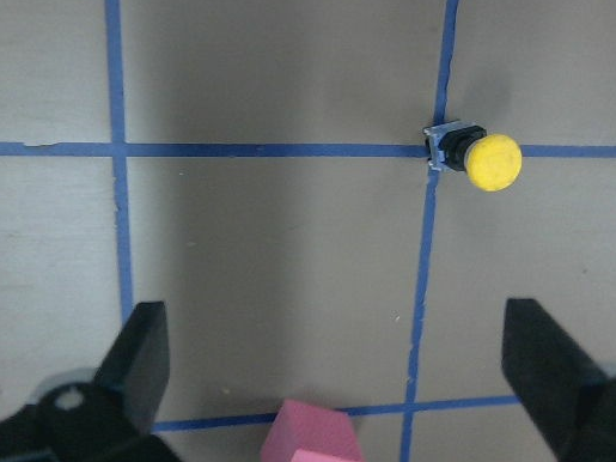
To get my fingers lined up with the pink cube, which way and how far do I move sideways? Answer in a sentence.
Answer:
The side-to-side move that centers the gripper on the pink cube is 0.4 cm to the left.
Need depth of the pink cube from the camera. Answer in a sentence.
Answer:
The pink cube has a depth from the camera of 45.3 cm.
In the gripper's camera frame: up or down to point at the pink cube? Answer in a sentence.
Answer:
To aim directly at the pink cube, the end effector must shift, in its own camera frame, down.
